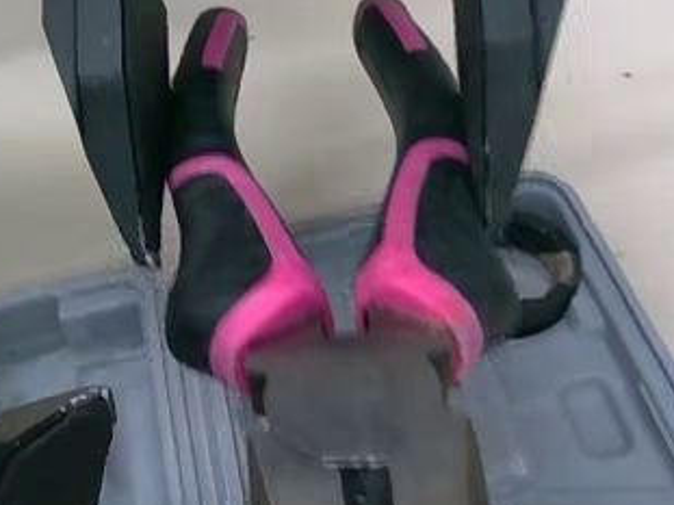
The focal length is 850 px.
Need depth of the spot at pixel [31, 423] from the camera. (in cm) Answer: Its depth is about 8.1cm.
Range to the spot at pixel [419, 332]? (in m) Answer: Its depth is about 0.121m.
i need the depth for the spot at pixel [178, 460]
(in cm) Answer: Close to 21.9cm.
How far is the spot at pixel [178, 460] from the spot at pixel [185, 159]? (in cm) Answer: My estimate is 10.3cm.
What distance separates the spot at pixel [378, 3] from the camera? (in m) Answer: Looks like 0.171m.
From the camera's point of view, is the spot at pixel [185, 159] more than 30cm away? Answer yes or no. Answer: no
